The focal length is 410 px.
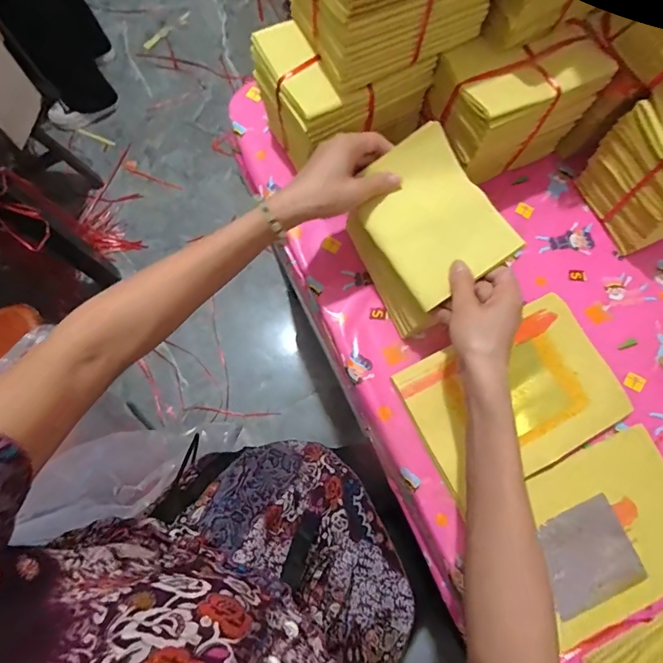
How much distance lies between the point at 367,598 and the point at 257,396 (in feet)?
2.387

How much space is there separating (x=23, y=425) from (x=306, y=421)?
991 mm

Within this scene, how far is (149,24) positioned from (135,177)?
0.622 metres

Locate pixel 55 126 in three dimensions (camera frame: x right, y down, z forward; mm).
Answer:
(-899, -667, 1326)

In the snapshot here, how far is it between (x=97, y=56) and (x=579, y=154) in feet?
4.951

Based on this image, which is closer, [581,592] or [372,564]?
[581,592]

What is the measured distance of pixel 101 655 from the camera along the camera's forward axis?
195 millimetres

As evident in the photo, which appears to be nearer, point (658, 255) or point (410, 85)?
point (410, 85)

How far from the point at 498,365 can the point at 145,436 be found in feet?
1.977

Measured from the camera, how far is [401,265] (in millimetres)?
417

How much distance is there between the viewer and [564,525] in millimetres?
440

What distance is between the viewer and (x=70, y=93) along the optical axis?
131.7cm

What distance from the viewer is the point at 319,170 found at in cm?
37.8

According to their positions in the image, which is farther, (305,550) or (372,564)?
(372,564)

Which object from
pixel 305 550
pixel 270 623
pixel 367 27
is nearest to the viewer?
pixel 270 623

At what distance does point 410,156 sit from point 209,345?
3.153ft

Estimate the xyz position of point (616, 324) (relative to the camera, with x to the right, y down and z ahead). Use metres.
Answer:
(0.351, -0.009, 0.501)

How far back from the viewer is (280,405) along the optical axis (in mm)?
1223

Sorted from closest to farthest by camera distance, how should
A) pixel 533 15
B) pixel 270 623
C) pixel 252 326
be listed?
pixel 270 623 < pixel 533 15 < pixel 252 326

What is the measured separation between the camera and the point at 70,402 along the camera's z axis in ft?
1.001

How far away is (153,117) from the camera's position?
140.2 cm

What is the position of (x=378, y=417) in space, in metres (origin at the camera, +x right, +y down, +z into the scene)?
(0.054, 0.099, 0.470)

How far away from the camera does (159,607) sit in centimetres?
23.4
